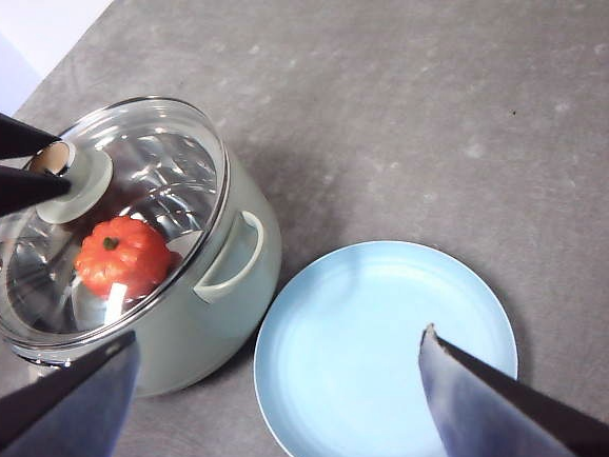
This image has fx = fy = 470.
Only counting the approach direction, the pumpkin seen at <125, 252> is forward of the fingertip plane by 259 millimetres.
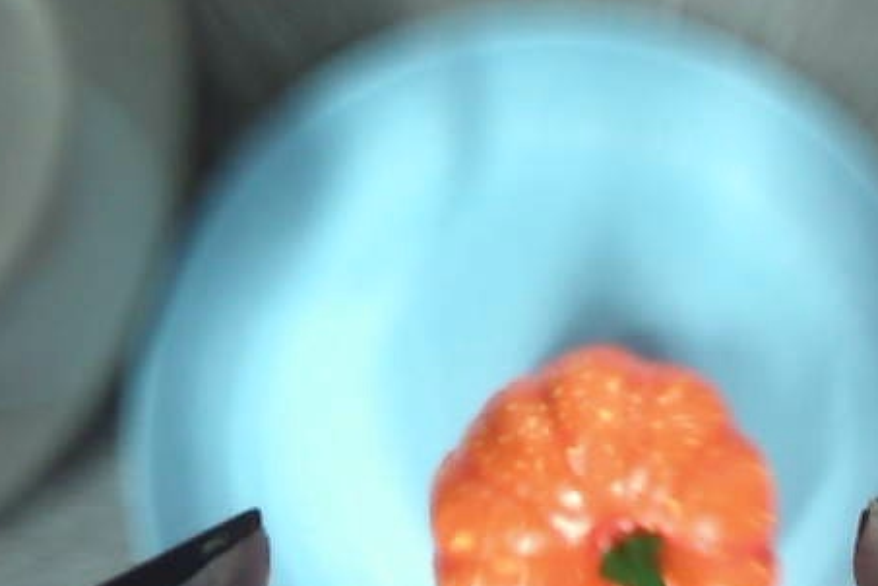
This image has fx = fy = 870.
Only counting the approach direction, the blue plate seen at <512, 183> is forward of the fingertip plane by 121 millimetres.
